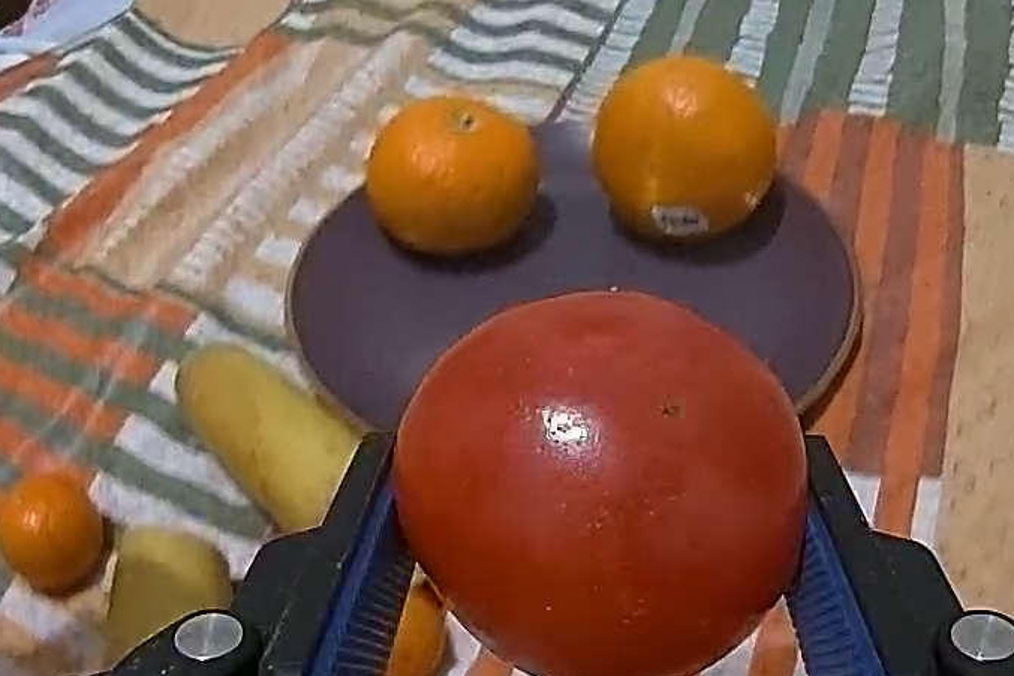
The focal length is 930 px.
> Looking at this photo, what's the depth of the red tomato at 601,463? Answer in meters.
Roughly 0.088 meters from the viewpoint.
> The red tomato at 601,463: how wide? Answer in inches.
About 1.8 inches.
